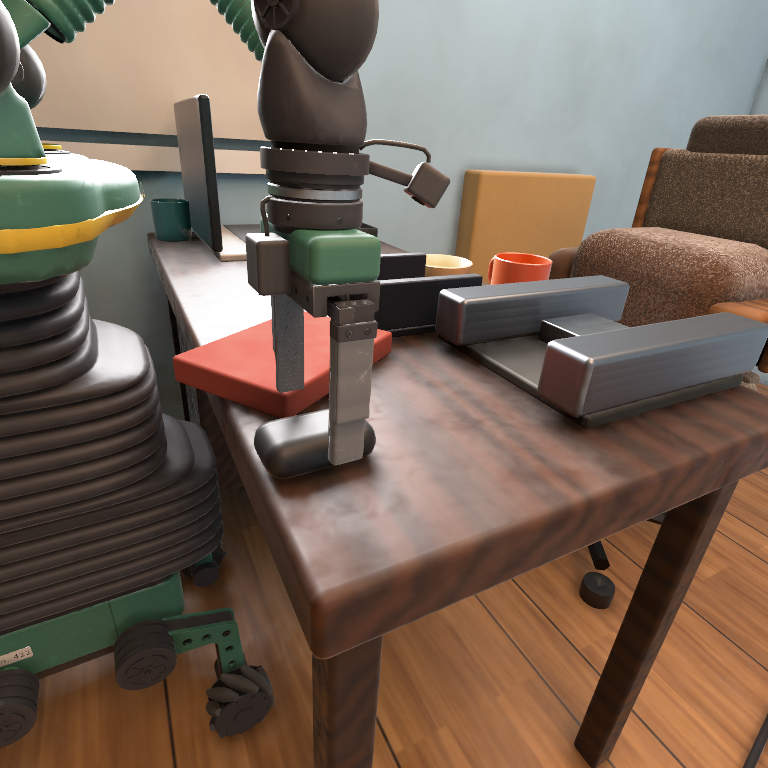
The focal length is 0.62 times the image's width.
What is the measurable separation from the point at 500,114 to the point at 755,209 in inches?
37.52

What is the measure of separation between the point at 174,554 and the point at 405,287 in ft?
1.897

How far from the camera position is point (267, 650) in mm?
1066

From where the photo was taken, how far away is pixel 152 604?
2.700 feet

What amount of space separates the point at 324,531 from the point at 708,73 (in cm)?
280.0

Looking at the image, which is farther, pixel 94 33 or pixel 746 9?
pixel 746 9

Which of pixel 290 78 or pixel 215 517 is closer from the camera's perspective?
pixel 290 78

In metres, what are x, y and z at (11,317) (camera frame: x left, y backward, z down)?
(0.408, -0.530, -0.073)

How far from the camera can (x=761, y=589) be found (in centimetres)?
130.0

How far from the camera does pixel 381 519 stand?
362 millimetres

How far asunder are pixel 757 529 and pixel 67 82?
2.293 metres

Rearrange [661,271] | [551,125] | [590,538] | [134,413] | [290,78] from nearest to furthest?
[290,78]
[590,538]
[134,413]
[661,271]
[551,125]

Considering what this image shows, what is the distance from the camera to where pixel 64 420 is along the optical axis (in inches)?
24.10

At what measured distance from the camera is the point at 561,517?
0.384 meters

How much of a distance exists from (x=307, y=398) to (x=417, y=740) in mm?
800

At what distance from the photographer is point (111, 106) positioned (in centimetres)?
122.6

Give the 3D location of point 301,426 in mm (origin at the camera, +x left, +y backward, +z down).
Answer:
(69, -407, 36)

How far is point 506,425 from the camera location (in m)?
0.497

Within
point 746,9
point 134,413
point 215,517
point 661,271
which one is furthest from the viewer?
point 746,9

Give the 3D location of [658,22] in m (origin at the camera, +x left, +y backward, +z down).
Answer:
(-1.098, -1.936, -1.446)

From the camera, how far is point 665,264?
1.100m

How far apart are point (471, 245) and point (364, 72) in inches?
26.75

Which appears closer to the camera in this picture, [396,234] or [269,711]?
[269,711]
